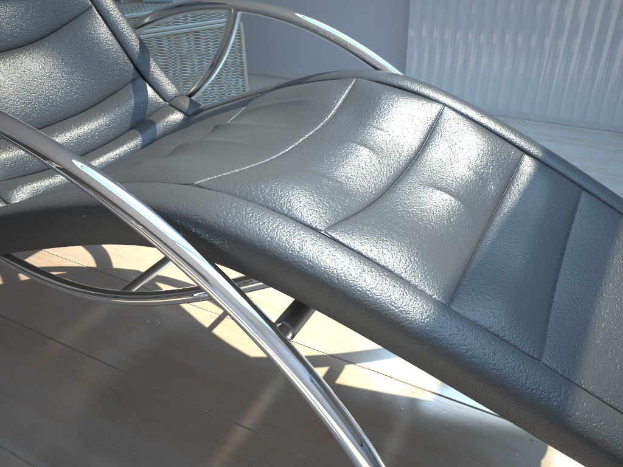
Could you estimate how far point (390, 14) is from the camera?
260 centimetres

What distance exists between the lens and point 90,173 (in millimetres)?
660

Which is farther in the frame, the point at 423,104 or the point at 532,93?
the point at 532,93

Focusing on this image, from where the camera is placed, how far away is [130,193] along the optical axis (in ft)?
2.18

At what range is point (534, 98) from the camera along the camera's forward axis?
235cm

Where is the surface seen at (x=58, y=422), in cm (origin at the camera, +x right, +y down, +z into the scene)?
(-51, 38, 108)

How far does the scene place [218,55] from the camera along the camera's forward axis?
1.40 metres

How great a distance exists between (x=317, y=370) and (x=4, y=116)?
2.55ft

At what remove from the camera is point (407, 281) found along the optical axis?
2.21 feet

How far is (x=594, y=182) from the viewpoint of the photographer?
104 centimetres

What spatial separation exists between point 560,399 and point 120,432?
2.69 feet

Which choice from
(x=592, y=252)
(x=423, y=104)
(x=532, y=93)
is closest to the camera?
(x=592, y=252)

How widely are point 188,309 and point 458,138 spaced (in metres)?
0.78

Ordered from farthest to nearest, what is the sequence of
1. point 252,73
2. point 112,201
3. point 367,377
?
point 252,73 → point 367,377 → point 112,201

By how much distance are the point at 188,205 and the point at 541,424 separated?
1.61ft

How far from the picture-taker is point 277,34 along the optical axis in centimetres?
294

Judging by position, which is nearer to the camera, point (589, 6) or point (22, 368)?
point (22, 368)

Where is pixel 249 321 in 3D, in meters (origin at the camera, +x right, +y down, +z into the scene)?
(-0.07, 0.11, 0.64)

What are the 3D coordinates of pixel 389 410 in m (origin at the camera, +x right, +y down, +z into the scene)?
(0.16, 0.35, 1.08)

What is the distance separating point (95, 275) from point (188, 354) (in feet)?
1.46

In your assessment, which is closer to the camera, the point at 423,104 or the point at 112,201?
the point at 112,201

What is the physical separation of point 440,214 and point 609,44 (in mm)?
1770

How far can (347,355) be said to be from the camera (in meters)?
1.21
